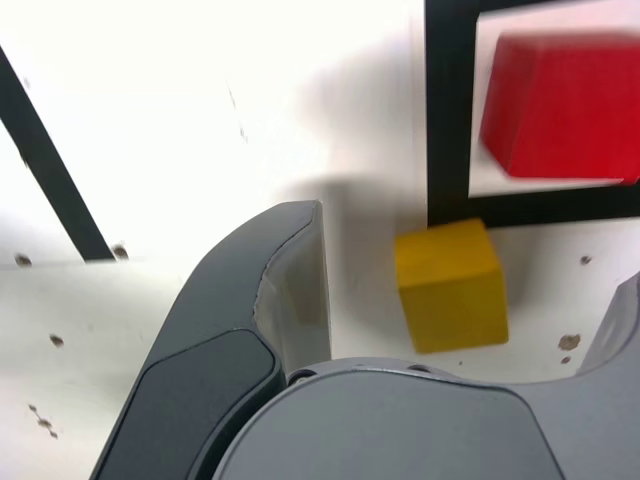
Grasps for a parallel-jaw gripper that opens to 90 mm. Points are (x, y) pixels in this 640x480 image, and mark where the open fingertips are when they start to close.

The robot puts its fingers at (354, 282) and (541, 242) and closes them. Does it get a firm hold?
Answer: Yes

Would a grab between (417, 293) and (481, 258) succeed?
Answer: No

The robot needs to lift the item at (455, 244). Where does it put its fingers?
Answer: [[378, 283], [515, 259]]

